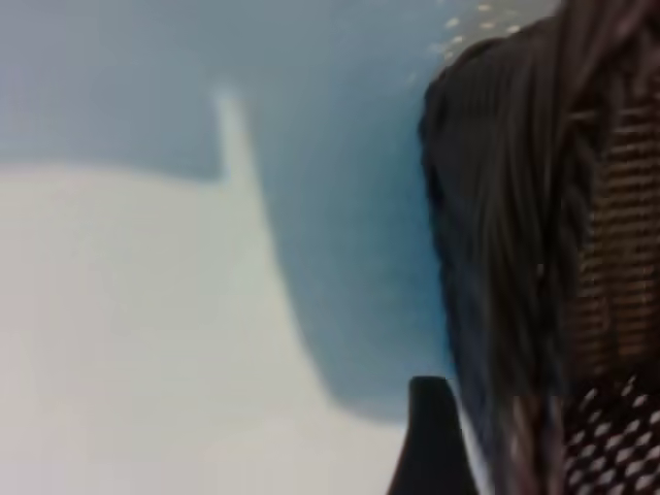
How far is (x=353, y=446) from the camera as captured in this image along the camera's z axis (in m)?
0.222

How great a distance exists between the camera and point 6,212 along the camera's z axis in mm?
161

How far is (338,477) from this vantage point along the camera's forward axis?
0.740 feet
